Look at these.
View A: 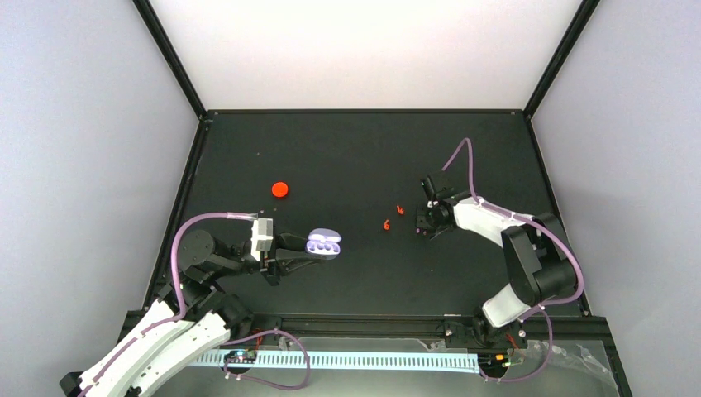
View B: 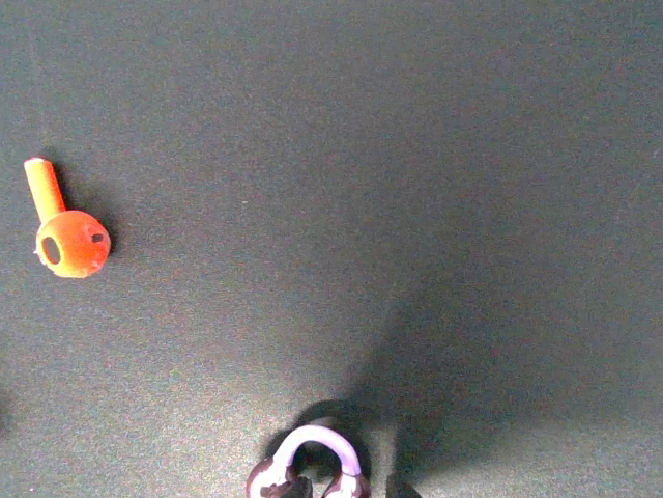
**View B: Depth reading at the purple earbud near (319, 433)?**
~0.108 meters

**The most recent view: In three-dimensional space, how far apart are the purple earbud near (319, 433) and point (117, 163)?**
~0.084 meters

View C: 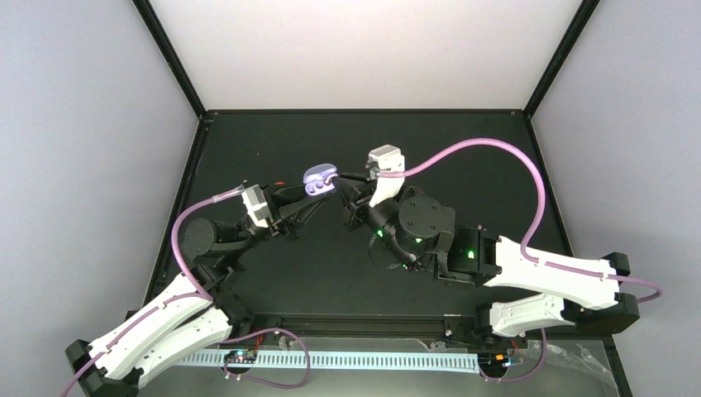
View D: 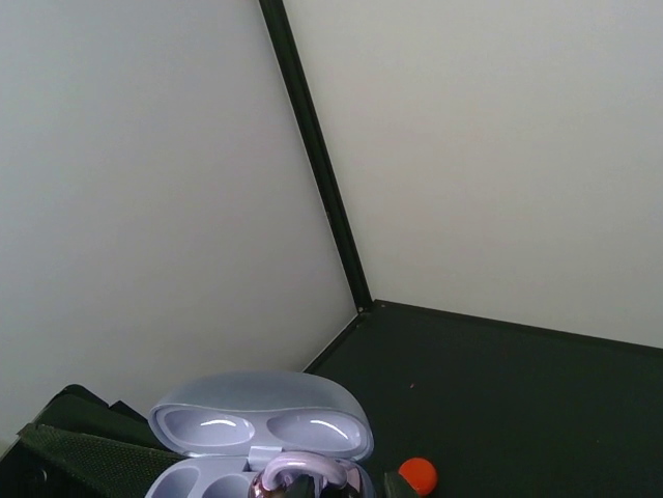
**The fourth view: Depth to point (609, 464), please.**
~0.523 meters

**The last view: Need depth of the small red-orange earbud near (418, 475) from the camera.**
~0.561 meters

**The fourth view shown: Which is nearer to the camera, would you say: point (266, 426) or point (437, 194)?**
point (266, 426)

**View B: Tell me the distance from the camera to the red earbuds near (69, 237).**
~0.104 meters

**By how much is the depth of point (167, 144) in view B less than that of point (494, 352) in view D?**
0.631 meters

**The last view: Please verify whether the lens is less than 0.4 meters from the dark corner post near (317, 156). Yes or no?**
no

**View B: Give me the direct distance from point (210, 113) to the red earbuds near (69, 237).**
~0.044 meters

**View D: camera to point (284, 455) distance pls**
~0.114 meters

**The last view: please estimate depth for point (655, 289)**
~0.608 meters

